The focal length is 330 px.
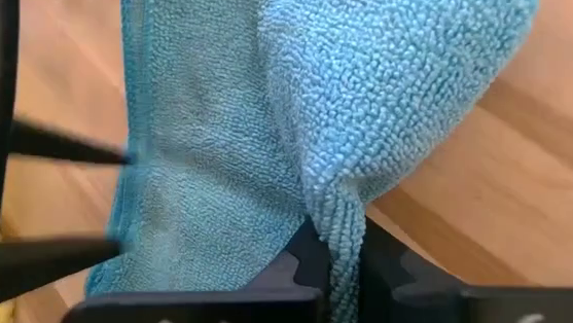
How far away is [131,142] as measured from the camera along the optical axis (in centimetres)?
16.3

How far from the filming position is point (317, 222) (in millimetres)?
88

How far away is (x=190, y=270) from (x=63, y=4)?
0.17 m

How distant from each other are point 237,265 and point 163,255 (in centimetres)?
4.2

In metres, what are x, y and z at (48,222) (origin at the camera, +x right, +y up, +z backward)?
(-0.147, -0.038, -0.214)

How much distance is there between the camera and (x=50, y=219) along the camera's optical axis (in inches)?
8.37

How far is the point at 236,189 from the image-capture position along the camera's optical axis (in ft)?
0.45

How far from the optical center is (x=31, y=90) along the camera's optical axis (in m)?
0.22

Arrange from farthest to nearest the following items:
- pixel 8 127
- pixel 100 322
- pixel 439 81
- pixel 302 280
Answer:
pixel 8 127 → pixel 439 81 → pixel 302 280 → pixel 100 322

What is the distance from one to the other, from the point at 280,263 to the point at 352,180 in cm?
3.2

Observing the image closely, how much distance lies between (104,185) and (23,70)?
10.4cm

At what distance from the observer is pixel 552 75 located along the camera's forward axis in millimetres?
87

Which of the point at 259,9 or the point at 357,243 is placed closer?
the point at 357,243

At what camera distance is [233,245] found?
136mm

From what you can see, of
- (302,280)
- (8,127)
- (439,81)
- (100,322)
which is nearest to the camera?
(100,322)

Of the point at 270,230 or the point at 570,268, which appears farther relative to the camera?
the point at 270,230

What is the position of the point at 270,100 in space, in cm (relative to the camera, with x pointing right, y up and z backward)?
(-0.6, 2.2, -12.4)

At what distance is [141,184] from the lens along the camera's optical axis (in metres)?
0.16

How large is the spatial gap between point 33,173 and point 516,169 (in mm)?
261

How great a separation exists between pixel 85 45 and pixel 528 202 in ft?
0.71

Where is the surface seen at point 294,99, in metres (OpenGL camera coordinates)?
(0.003, 0.018, -0.099)

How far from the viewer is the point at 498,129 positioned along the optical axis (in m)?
0.09

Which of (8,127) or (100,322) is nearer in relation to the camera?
(100,322)
